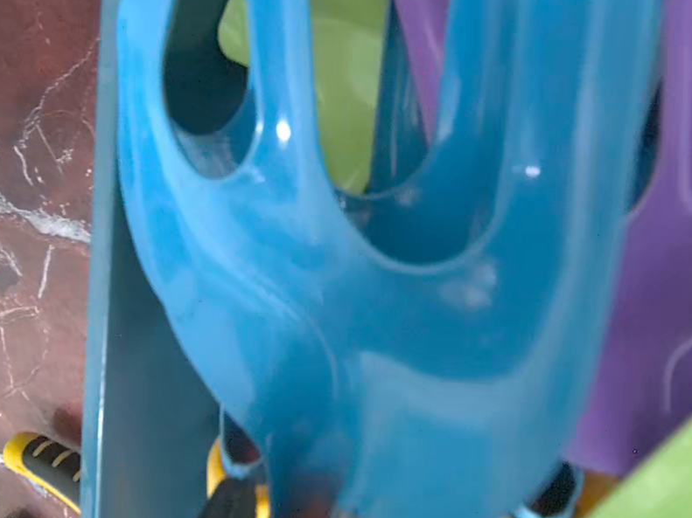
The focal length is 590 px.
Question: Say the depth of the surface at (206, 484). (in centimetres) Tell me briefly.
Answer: Somewhere near 16.6 centimeters.

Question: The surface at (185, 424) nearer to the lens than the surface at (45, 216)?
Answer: yes

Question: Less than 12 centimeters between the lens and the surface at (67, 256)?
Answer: no

